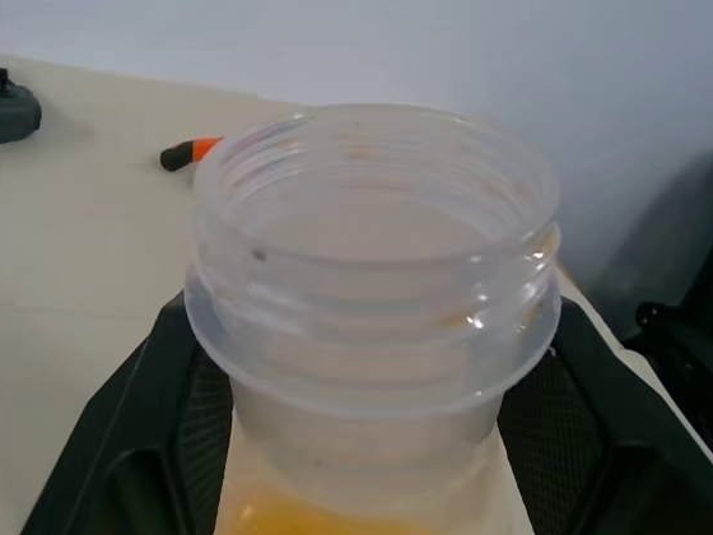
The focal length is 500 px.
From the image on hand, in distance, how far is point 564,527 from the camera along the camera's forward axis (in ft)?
0.219

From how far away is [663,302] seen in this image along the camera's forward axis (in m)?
0.995

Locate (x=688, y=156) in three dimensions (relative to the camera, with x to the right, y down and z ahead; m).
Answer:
(0.532, -0.179, 0.824)

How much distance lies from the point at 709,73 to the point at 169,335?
942mm

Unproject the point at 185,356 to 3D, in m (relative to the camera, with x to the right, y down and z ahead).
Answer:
(-0.023, 0.012, 0.065)

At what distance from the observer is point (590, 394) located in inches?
2.52

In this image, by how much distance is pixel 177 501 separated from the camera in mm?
60

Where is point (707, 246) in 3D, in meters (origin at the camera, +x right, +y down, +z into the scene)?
(0.630, -0.038, 0.926)

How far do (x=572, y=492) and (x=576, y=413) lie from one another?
1.0 cm

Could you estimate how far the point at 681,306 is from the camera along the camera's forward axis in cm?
82.9

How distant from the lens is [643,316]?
2.712 ft

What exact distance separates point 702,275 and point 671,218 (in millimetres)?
124

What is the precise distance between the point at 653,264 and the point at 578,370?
1010 millimetres

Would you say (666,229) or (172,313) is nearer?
(172,313)

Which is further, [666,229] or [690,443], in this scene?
[666,229]

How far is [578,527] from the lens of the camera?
6.5cm

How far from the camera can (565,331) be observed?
0.073m

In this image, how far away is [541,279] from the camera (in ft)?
0.230

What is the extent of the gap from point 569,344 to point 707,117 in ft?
3.026
